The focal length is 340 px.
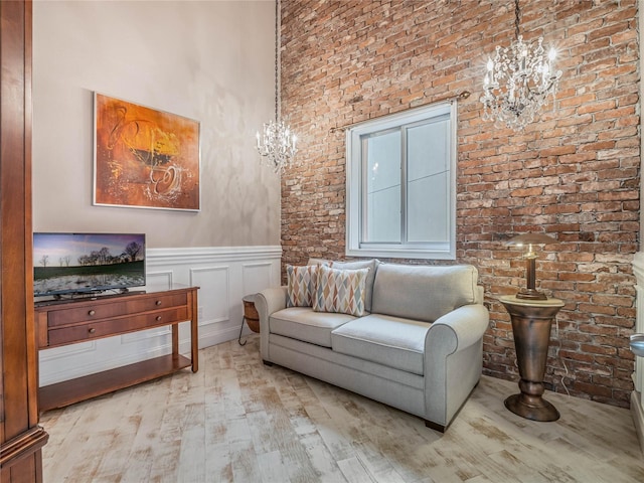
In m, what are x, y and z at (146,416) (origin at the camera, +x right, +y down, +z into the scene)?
(-1.17, 1.16, 2.24)

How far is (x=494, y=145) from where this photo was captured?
2.79 meters

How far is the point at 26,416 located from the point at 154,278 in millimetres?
2778

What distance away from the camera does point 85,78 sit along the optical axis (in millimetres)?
2787

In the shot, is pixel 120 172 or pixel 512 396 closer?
pixel 512 396

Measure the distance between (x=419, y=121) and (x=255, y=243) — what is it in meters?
2.33

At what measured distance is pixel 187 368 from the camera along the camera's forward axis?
10.0 ft

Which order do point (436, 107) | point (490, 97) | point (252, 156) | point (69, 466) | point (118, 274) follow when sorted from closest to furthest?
point (69, 466), point (490, 97), point (118, 274), point (436, 107), point (252, 156)

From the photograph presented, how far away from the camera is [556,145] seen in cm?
251

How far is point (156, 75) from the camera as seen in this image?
10.7 ft

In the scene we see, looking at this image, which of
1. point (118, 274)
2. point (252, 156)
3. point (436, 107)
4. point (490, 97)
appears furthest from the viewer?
point (252, 156)

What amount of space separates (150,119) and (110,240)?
4.17 ft

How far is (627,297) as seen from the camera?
2.28 m

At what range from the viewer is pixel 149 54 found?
3203mm

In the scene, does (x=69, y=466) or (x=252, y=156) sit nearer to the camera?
(x=69, y=466)

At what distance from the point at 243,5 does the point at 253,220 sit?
101 inches

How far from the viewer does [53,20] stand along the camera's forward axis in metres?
2.63

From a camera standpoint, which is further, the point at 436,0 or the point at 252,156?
the point at 252,156

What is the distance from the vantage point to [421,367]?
6.92 feet

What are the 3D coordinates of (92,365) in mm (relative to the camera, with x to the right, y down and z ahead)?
(-1933, 1045, 2836)

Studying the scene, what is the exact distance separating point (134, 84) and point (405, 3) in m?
2.69

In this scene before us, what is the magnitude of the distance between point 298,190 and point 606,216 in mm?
3063

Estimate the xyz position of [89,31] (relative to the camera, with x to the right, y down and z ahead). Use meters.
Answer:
(-1.95, -1.75, 2.82)
